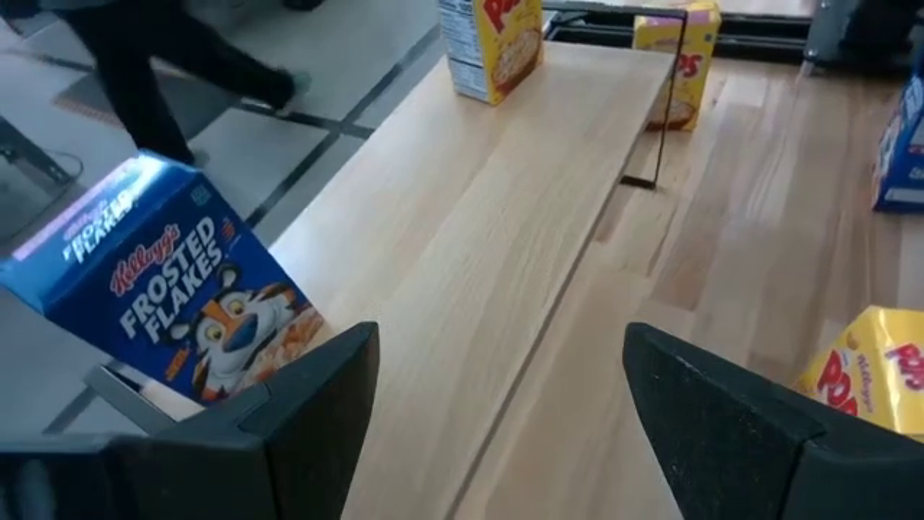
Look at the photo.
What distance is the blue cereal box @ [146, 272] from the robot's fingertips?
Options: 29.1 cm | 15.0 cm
15.0 cm
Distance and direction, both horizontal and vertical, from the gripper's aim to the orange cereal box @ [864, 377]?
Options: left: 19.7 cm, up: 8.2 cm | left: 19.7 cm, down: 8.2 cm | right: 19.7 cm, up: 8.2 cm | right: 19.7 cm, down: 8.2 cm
right: 19.7 cm, down: 8.2 cm
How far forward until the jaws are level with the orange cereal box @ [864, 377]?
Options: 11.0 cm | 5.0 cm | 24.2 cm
11.0 cm
